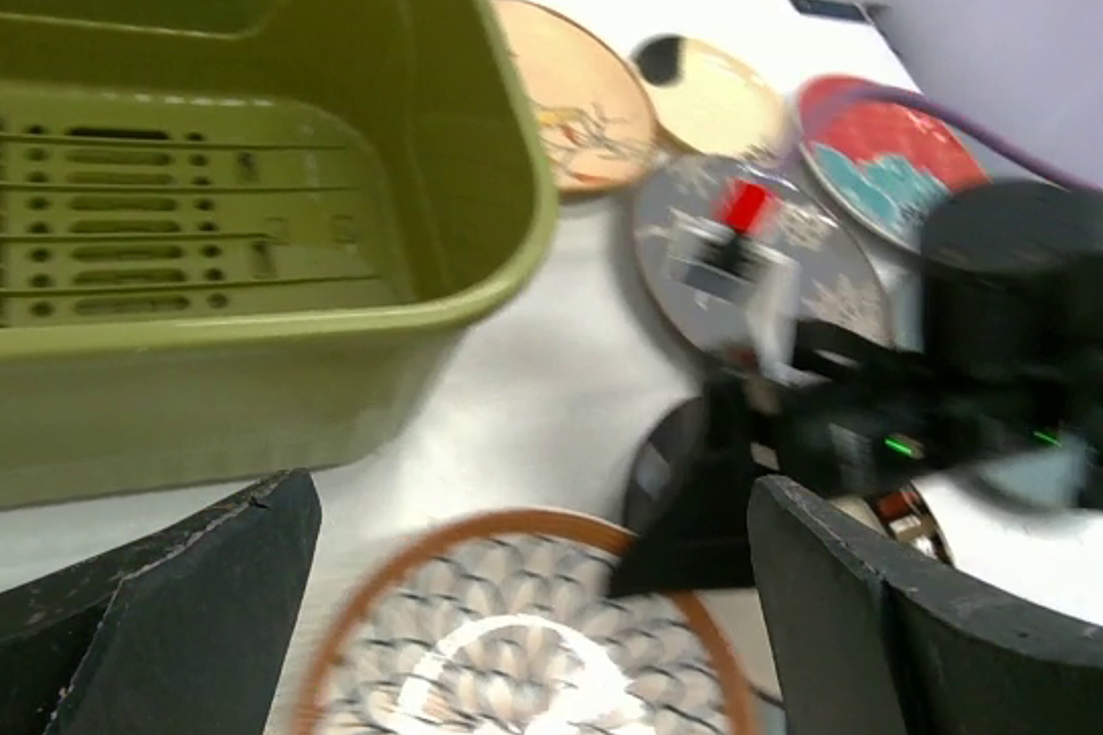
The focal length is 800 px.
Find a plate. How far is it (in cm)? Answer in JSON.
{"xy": [506, 723], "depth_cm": 35.2}
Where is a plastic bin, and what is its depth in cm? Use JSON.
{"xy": [237, 177], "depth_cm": 44.5}
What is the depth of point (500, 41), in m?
0.351
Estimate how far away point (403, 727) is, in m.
0.336
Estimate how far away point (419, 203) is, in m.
0.434
